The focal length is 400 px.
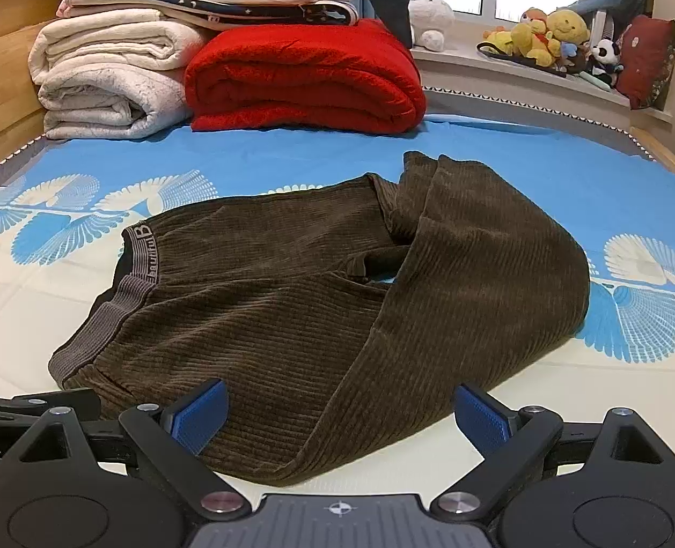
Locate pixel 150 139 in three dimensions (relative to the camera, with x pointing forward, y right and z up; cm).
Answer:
(89.5, -47.4, 34.5)

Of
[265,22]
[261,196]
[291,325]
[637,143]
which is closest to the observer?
[291,325]

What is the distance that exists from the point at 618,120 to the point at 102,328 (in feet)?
5.190

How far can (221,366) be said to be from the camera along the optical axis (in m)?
0.357

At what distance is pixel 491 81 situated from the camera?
117.5 cm

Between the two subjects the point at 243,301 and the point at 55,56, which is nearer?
the point at 243,301

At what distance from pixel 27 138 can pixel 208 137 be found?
68.4 cm

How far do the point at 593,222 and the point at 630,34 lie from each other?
1.114 m

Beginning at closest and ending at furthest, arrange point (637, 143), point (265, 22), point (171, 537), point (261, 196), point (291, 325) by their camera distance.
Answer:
point (171, 537) < point (291, 325) < point (261, 196) < point (265, 22) < point (637, 143)

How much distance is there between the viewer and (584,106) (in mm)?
1121

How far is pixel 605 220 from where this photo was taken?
62.2 cm

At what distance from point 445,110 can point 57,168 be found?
1.063 m

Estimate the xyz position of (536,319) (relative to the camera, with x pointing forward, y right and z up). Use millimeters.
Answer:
(402, 221, -49)

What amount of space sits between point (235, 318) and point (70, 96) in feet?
3.242

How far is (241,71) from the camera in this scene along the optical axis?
2.595 ft

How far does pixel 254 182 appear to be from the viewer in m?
0.689

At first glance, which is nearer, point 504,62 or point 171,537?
point 171,537

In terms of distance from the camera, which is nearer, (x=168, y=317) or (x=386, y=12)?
(x=168, y=317)

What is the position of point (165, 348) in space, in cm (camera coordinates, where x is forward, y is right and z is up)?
(37.3, -17.5, -7.4)

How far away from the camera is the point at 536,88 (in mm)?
1142

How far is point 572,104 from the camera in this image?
3.712ft

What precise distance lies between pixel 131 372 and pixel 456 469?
1.038ft

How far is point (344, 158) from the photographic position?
2.545ft
